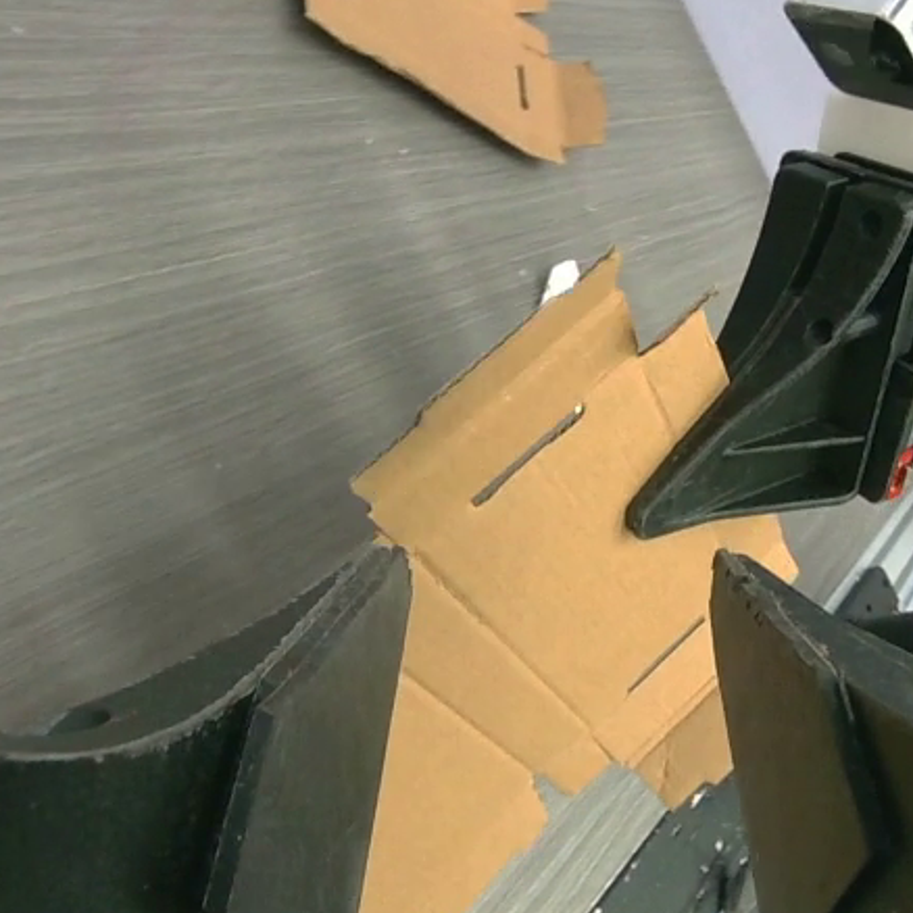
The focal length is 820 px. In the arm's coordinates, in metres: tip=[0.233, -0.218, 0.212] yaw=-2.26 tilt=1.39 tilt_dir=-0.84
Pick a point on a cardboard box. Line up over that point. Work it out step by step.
Cardboard box: pixel (557, 659)
Spot straight below the gripper: (185, 709)
Gap right in the picture: about 0.079 m
Gap up in the picture: about 0.011 m
Picture right, in the arm's axes = (cos(yaw), sin(yaw)) = (cos(-2.26), sin(-2.26)) = (-0.636, -0.772)
Picture up, in the arm's axes = (-sin(yaw), cos(yaw)) = (0.772, -0.636)
Move = gap right * picture right + gap up * picture up = 0.079 * (-0.636, -0.772) + 0.011 * (0.772, -0.636) = (-0.042, -0.068) m
Target = tip + move = (0.233, -0.218) + (-0.042, -0.068) = (0.191, -0.286) m
Length of the move = sqrt((-0.042)^2 + (-0.068)^2) = 0.080 m
Lined up already (within 0.02 m)? 0.080 >= 0.02, so no
